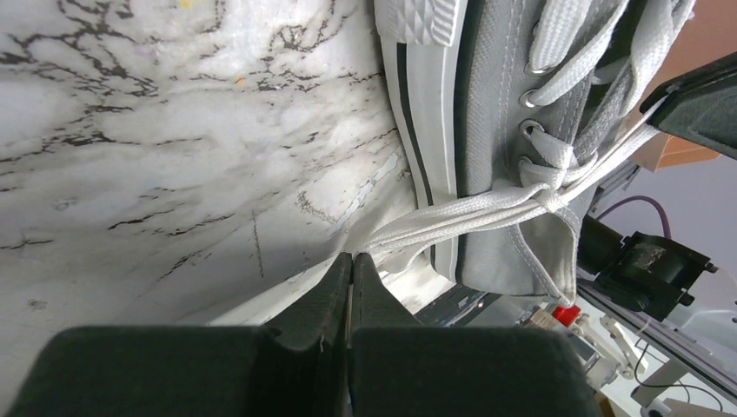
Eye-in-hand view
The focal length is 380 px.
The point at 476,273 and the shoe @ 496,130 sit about 9 cm from each other.
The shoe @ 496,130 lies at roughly 11 cm from the camera.
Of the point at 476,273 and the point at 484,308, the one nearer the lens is the point at 476,273.
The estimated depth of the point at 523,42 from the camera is 9 cm.
